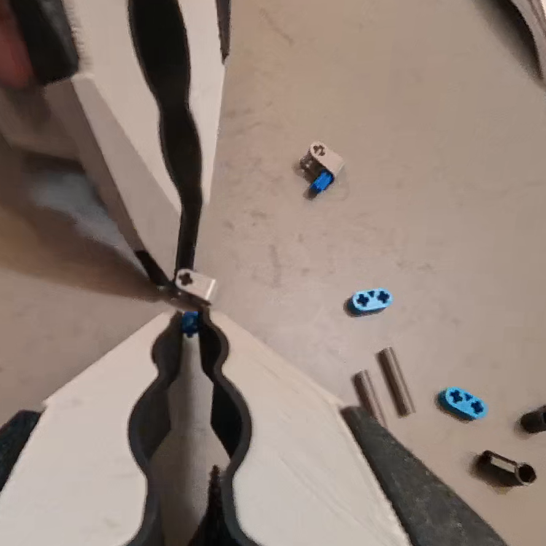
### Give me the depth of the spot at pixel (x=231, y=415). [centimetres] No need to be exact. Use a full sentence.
From the viewpoint of this photo, the spot at pixel (x=231, y=415) is 10 centimetres away.

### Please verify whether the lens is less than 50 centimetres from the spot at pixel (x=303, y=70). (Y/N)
Y

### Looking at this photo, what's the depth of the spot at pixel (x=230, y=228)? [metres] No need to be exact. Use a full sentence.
The camera is separated from the spot at pixel (x=230, y=228) by 0.18 metres.

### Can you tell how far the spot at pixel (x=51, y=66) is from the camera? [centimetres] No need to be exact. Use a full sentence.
From where the picture was taken, the spot at pixel (x=51, y=66) is about 12 centimetres away.

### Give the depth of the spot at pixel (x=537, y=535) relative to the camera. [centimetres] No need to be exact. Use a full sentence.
Relative to the camera, the spot at pixel (x=537, y=535) sits at a depth of 17 centimetres.

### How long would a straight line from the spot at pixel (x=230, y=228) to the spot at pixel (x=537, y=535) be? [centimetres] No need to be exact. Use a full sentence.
The distance separating the spot at pixel (x=230, y=228) and the spot at pixel (x=537, y=535) is roughly 15 centimetres.

